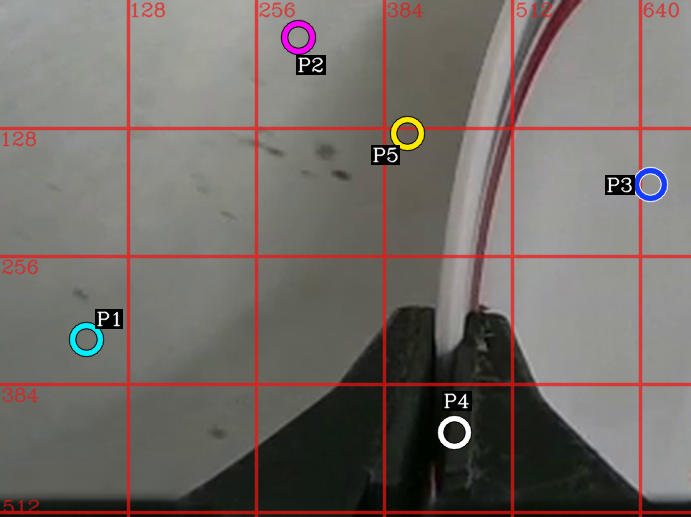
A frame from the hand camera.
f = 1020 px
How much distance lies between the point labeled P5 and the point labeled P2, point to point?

3.2 centimeters.

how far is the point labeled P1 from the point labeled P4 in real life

10.4 centimeters.

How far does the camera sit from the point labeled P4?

9.6 centimeters.

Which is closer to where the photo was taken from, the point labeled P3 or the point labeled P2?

The point labeled P2.

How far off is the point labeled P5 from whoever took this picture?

20.8 centimeters.

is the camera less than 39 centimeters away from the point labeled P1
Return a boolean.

True

